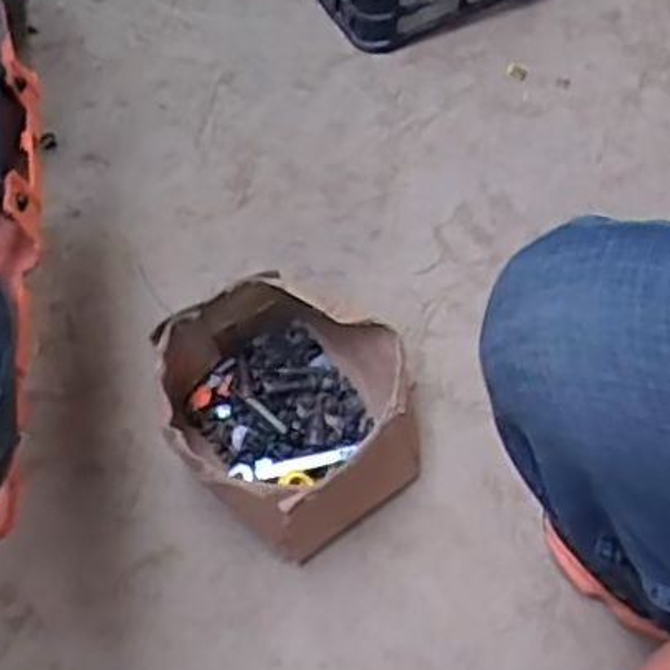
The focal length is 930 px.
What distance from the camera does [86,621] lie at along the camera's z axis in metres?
0.740

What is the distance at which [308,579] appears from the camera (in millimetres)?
744

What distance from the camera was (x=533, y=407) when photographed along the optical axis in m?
0.342

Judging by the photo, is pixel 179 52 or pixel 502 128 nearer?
pixel 502 128

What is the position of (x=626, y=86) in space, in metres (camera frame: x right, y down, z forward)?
(0.320, -0.272, 0.988)

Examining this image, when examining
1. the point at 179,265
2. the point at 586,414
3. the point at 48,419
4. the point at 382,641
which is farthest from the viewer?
the point at 179,265

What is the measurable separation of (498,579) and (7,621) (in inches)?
14.66

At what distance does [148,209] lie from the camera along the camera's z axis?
96.2 cm

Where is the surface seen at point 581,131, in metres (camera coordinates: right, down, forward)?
(0.259, -0.214, 0.952)

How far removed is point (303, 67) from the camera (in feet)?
3.449

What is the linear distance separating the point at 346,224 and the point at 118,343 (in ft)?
0.810

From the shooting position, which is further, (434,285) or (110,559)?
(434,285)

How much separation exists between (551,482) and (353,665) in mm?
402

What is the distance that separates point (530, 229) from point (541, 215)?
2.1 centimetres

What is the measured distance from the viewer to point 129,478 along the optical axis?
79.5cm

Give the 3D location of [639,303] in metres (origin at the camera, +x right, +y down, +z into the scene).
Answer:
(0.105, -0.011, 0.320)

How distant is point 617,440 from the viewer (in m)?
0.324

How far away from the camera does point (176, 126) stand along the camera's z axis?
40.24 inches

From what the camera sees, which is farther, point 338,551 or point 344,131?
point 344,131

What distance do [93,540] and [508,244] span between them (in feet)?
1.471

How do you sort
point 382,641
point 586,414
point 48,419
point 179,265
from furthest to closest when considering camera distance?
point 179,265 > point 48,419 > point 382,641 > point 586,414

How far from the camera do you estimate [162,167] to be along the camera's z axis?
0.994m

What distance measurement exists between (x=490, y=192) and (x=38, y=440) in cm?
47.4
